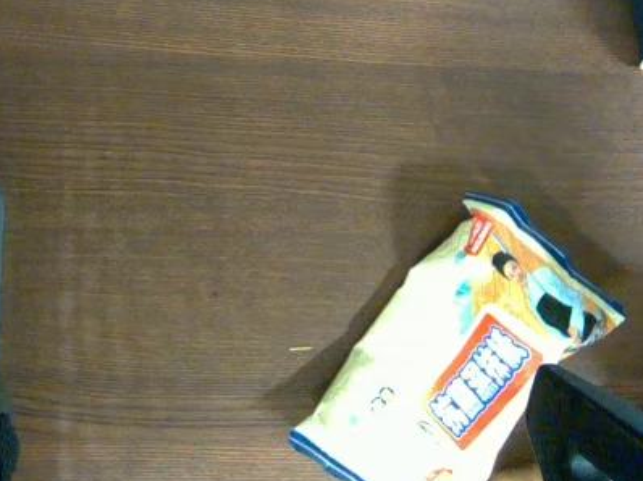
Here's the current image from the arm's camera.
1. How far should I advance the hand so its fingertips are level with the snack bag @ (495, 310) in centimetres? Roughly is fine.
21 cm.
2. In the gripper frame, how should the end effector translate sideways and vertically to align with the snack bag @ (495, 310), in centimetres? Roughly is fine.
14 cm right, 14 cm down.
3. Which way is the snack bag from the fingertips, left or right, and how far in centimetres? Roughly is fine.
14 cm right.
